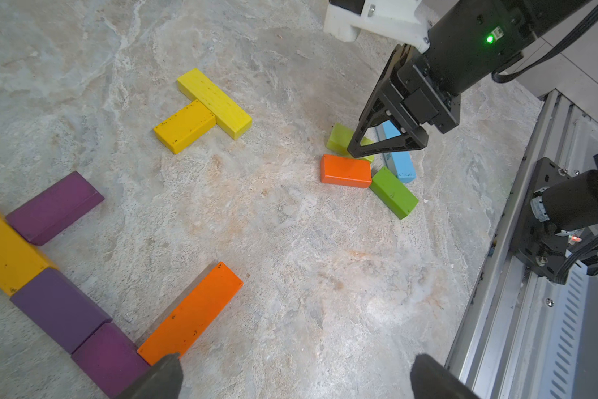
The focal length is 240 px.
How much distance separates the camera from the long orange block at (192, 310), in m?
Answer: approximately 0.199 meters
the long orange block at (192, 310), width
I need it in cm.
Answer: approximately 2.9 centimeters
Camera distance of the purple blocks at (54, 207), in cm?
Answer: approximately 19.8 centimeters
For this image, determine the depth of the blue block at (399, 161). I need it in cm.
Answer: approximately 30.8 centimeters
